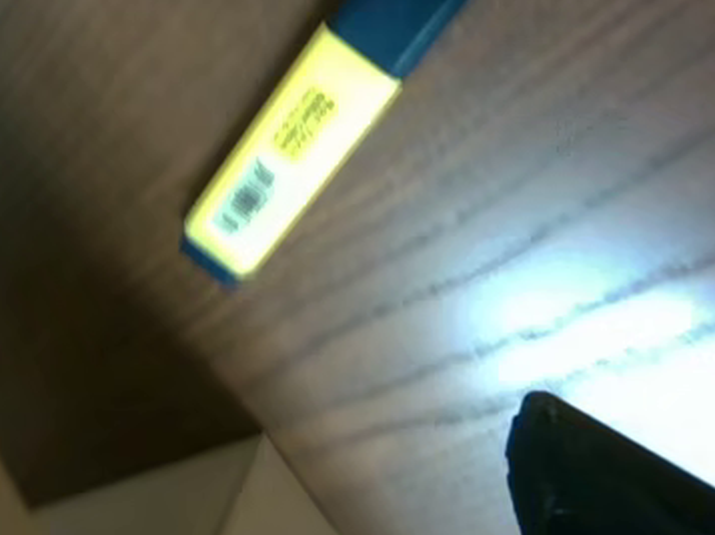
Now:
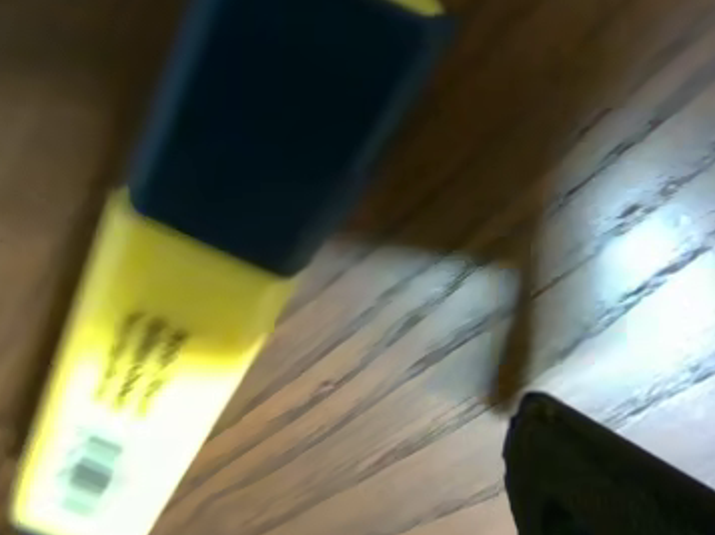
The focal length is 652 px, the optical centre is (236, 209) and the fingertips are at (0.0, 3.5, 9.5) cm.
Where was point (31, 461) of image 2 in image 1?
[217, 183]
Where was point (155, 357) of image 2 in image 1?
[312, 118]
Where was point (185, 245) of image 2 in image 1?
[350, 51]
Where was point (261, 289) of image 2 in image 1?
[381, 83]
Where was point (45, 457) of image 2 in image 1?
[227, 181]
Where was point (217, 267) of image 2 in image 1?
[362, 66]
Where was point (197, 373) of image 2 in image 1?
[331, 131]
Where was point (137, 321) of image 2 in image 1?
[310, 94]
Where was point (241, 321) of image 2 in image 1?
[365, 101]
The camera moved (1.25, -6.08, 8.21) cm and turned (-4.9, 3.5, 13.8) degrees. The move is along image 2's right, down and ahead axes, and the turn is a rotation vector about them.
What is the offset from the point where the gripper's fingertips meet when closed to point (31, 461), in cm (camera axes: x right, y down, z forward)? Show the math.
Same point in image 1: (217, 183)
Lens distortion: small
With the camera's turn undone = (217, 183) rotated by (4.9, -3.5, -13.8) degrees = (165, 137)
Parallax in y = 137 - 461 = -324 px
Pixels from centre = 137 - 209 = -72 px
Depth = (focal length · move down - pixels from centre · move ahead) / parallax = (652 · (-6.08) - (-72) · 8.21) / (-324) = (-3964.16 - (-591.12)) / (-324) = -3373.04 / (-324) = 10.4 cm
Right of the camera = (x - centre x) · depth / focal length = (31 - 236) · 10.4 / 652 = -3.3 cm
Down from the camera = (y - centre y) · depth / focal length = (461 - 209) · 10.4 / 652 = 4.0 cm
From the fingertips = (right, down, depth) - fingertips = (-3.3, 4.0, 10.4) - (0.0, 3.5, 9.5) = (-3.3, 0.5, 0.9) cm
Would closing now pinch that exact spot? maybe
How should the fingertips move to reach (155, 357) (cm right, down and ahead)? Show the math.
Same point in image 1: (312, 118)
Lens distortion: small
With the camera's turn undone = (312, 118) rotated by (4.9, -3.5, -13.8) degrees = (242, 50)
Parallax in y = 50 - 357 = -307 px
Pixels from centre = 50 - 209 = -159 px
Depth = (focal length · move down - pixels from centre · move ahead) / parallax = (652 · (-6.08) - (-159) · 8.21) / (-307) = (-3964.16 - (-1305.39)) / (-307) = -2658.77 / (-307) = 8.7 cm
Right of the camera = (x - centre x) · depth / focal length = (155 - 236) · 8.7 / 652 = -1.1 cm
Down from the camera = (y - centre y) · depth / focal length = (357 - 209) · 8.7 / 652 = 2.0 cm
From the fingertips = (right, down, depth) - fingertips = (-1.1, 2.0, 8.7) - (0.0, 3.5, 9.5) = (-1.1, -1.5, -0.8) cm
Would closing now pinch that exact spot? maybe
